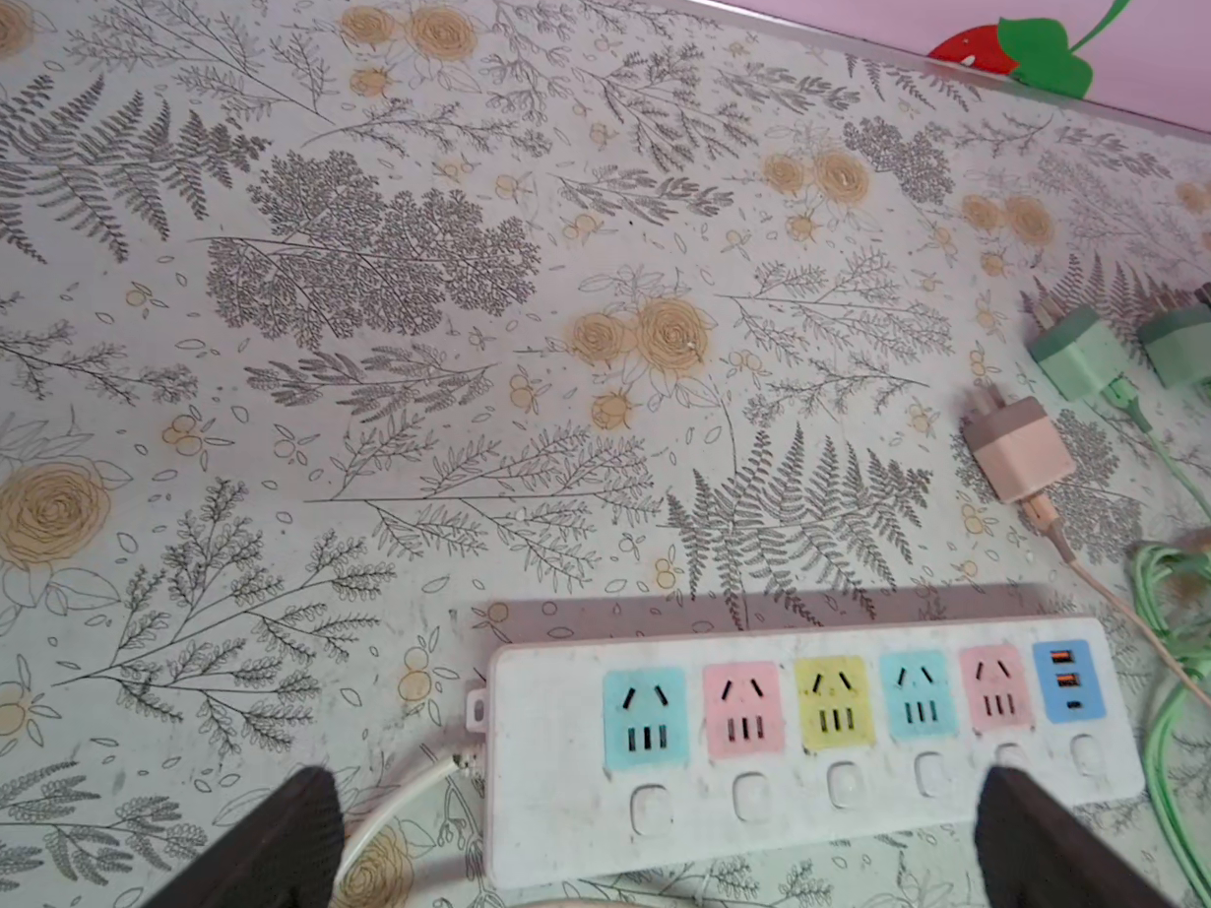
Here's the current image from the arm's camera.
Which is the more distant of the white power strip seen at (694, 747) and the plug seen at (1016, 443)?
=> My answer is the plug.
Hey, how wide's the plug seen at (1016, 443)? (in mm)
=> roughly 45 millimetres
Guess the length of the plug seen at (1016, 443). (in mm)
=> Roughly 71 millimetres at its longest.
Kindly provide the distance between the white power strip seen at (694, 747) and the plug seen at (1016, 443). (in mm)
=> It's about 238 millimetres.
